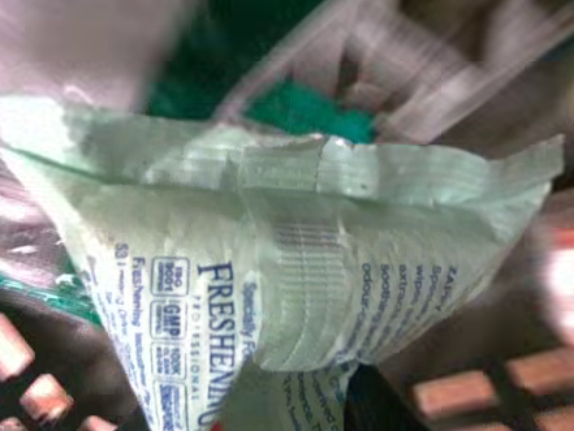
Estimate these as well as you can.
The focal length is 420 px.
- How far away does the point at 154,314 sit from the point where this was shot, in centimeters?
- 6.9 cm
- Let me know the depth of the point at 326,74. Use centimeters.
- 13.6 cm
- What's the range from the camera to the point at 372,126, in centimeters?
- 14.1 cm
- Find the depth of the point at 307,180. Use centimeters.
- 9.9 cm
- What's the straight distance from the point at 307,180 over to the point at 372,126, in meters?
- 0.053 m
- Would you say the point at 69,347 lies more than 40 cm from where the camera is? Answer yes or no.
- no
